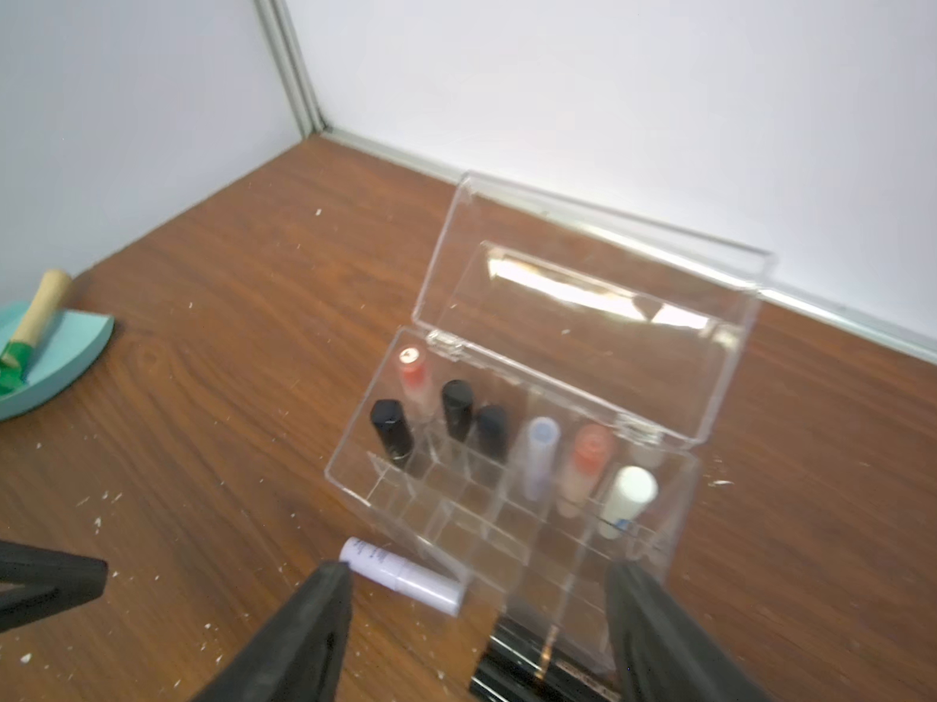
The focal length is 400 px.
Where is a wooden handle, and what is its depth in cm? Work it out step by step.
Location: (57, 280)
Edges: (24, 343), (61, 271)
Size in pixels = √((61 - 24)² + (343 - 271)²) = 81 px
Physical size ≈ 8.7 cm
Depth = focal length · physical size / size in pixels = 400 · 8.7 / 81 = 43.0 cm
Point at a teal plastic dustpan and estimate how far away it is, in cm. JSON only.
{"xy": [48, 369], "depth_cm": 38.3}
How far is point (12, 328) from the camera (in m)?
0.422
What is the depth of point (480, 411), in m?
0.249
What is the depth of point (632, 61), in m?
0.360
